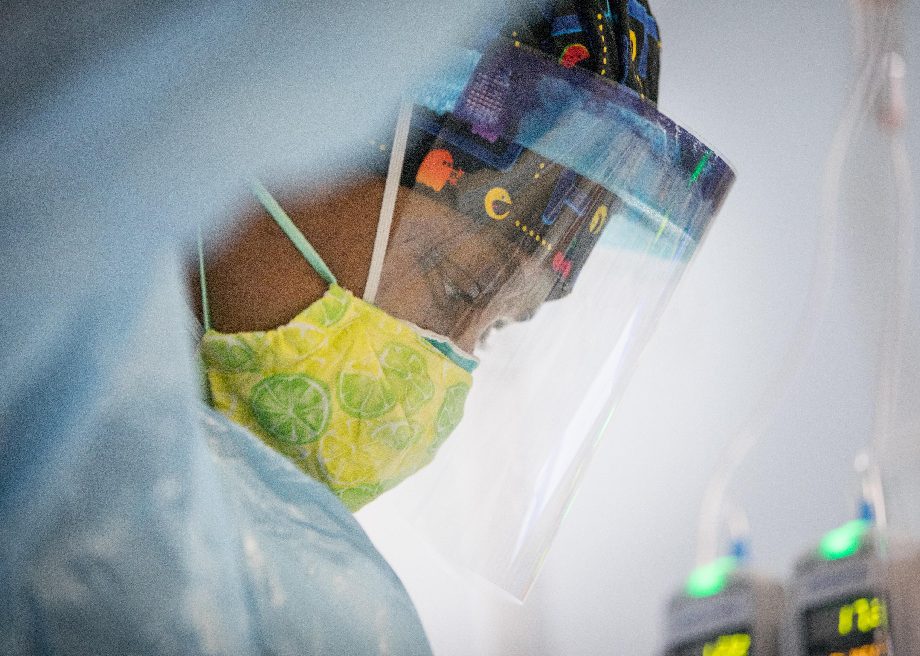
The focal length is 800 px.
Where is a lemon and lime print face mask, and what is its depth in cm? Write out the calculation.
Location: (340, 387)
Opposite edges: (208, 321), (445, 437)
Size in pixels = √((445 − 208)² + (437 − 321)²) = 264 px
Real size ≈ 11.7 cm
Depth = focal length × real size ÷ size in pixels = 800 × 11.7 ÷ 264 = 35.5 cm
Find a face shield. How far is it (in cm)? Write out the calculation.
Location: (535, 283)
Opposite edges: (489, 577), (563, 66)
Size in pixels = √((563 − 489)² + (577 − 66)²) = 516 px
Real size ≈ 24.1 cm
Depth = focal length × real size ÷ size in pixels = 800 × 24.1 ÷ 516 = 37.4 cm
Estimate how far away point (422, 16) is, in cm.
28.9
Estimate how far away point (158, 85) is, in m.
0.233
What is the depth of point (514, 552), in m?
0.391
